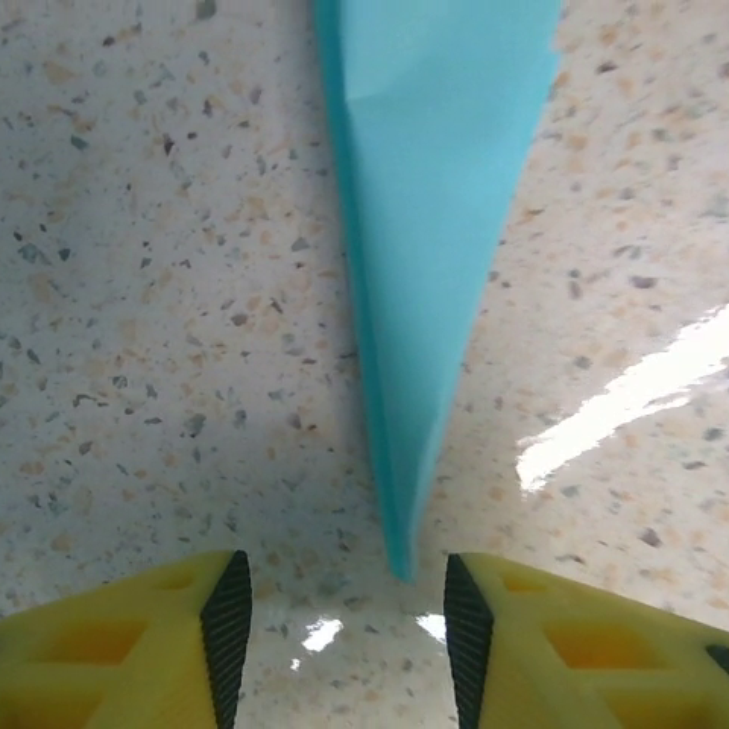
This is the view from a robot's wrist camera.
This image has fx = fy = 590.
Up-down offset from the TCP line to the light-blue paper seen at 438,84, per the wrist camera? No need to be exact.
up by 7 centimeters
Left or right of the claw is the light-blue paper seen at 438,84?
right
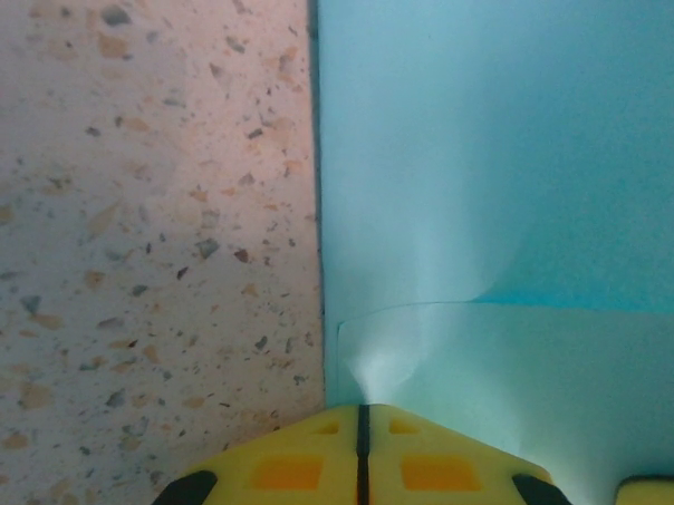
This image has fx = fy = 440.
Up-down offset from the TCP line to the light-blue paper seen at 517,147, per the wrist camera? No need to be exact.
up by 6 centimeters
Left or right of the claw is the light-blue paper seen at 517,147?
right
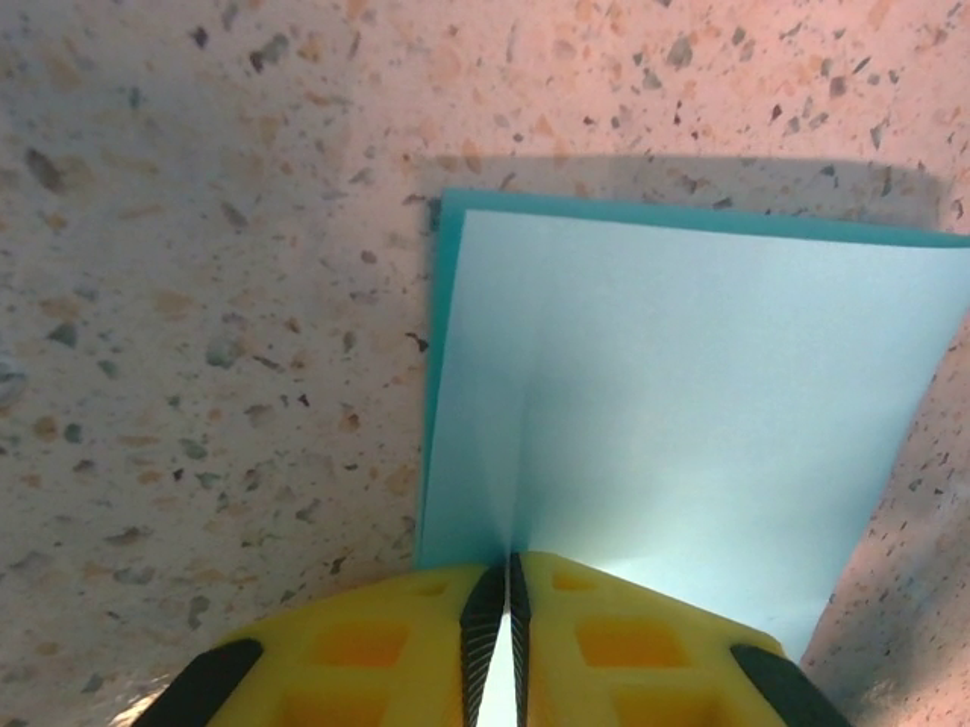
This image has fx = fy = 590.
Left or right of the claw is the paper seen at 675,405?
right
